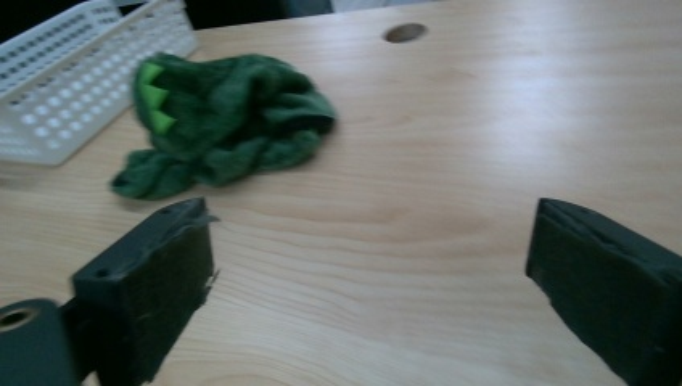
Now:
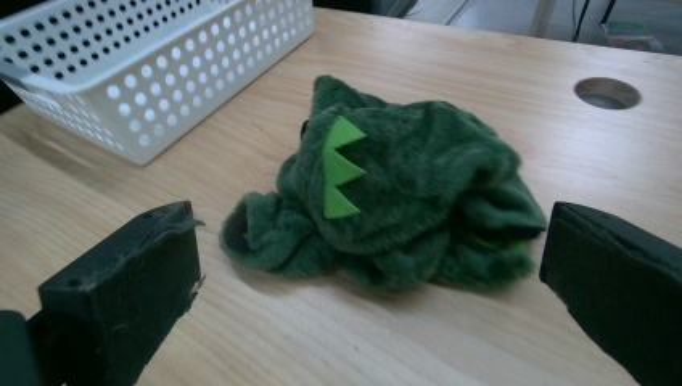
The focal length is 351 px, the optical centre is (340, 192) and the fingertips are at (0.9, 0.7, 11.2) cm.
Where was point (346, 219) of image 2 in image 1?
[174, 132]
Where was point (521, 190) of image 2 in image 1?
[308, 96]
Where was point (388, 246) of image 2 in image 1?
[208, 145]
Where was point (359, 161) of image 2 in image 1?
[167, 88]
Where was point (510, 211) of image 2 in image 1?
[295, 108]
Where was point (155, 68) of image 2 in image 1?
[49, 84]
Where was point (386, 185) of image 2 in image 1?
[199, 105]
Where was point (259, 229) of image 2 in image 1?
[132, 166]
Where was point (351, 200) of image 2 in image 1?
[170, 116]
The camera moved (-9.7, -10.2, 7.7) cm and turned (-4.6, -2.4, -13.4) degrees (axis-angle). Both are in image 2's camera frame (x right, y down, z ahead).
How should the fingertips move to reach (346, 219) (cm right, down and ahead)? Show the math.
In image 1: (174, 132)
Lens distortion: small
Corrected for the turn = (174, 132) rotated by (4.6, 2.4, 13.4) degrees = (210, 69)
Disparity in y = 69 - 219 = -150 px
Pixels from centre = 69 - 192 = -123 px
Depth = (focal length · move down - pixels from centre · move ahead) / disparity = (351 · (-10.2) - (-123) · 7.7) / (-150) = (-3580.2 - (-947.1)) / (-150) = -2633.1 / (-150) = 17.6 cm
Right of the camera = (x - centre x) · depth / focal length = (346 - 340) · 17.6 / 351 = 0.3 cm
Down from the camera = (y - centre y) · depth / focal length = (219 - 192) · 17.6 / 351 = 1.4 cm
Offset = (right, down, depth) - fingertips = (0.3, 1.4, 17.6) - (0.9, 0.7, 11.2) = (-0.6, 0.7, 6.4) cm
Would the fingertips close on that exact spot? no
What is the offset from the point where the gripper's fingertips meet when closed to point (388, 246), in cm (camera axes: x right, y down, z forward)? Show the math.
In image 1: (208, 145)
Lens distortion: small
Corrected for the turn = (208, 145) rotated by (4.6, 2.4, 13.4) degrees = (240, 89)
Disparity in y = 89 - 246 = -157 px
Pixels from centre = 89 - 192 = -103 px
Depth = (focal length · move down - pixels from centre · move ahead) / disparity = (351 · (-10.2) - (-103) · 7.7) / (-157) = (-3580.2 - (-793.1)) / (-157) = -2787.1 / (-157) = 17.8 cm
Right of the camera = (x - centre x) · depth / focal length = (388 - 340) · 17.8 / 351 = 2.4 cm
Down from the camera = (y - centre y) · depth / focal length = (246 - 192) · 17.8 / 351 = 2.7 cm
Offset = (right, down, depth) - fingertips = (2.4, 2.7, 17.8) - (0.9, 0.7, 11.2) = (1.5, 2.0, 6.6) cm
Would the fingertips close on that exact spot? no
